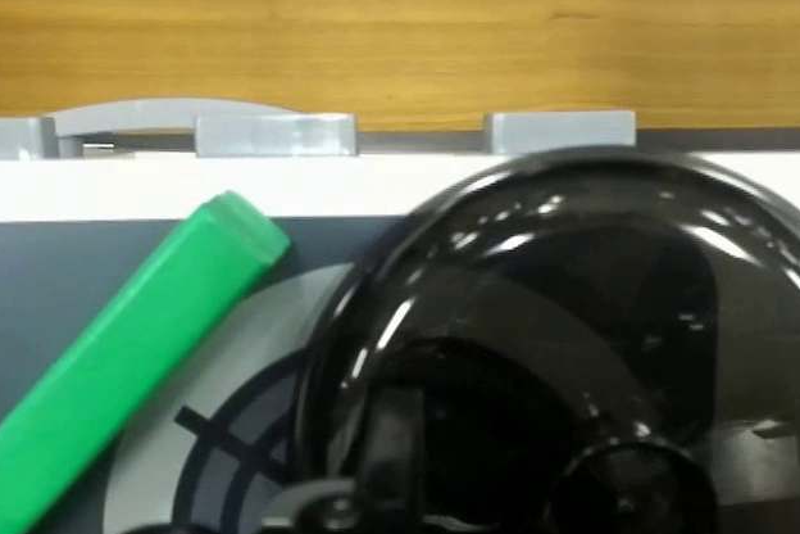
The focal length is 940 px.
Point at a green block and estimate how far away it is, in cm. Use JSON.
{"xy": [72, 417], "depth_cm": 16.2}
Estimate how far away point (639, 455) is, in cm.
16.3
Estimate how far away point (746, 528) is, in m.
0.188
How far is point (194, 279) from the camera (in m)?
0.160
